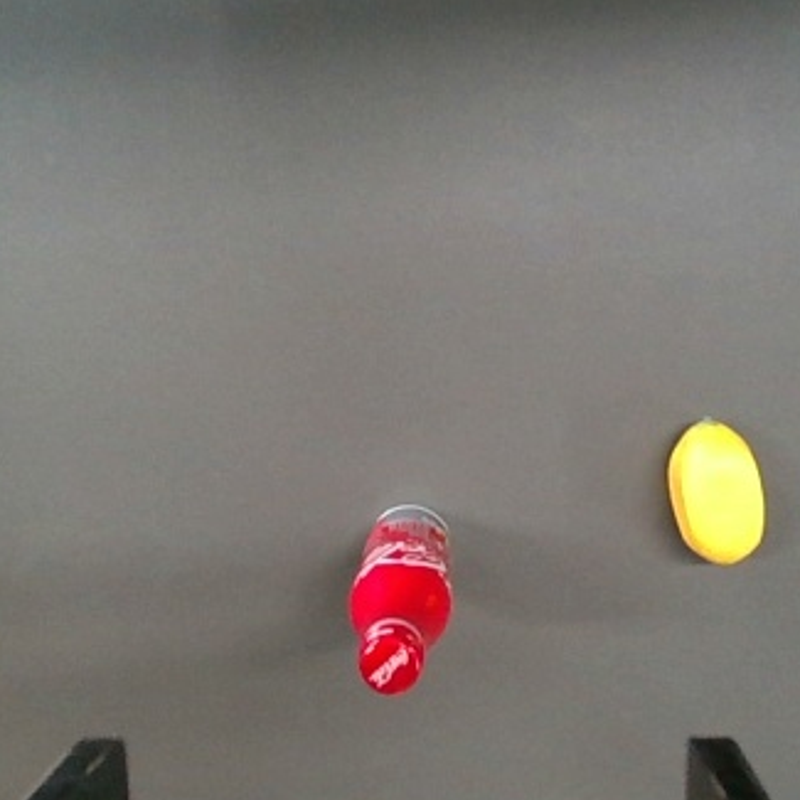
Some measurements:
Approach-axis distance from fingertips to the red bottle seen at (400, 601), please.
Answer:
Around 29cm forward.
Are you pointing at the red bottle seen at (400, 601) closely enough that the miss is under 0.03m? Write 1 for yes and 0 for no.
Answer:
0
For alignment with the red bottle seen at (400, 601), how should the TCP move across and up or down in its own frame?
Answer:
Go 2cm left and 7cm down.
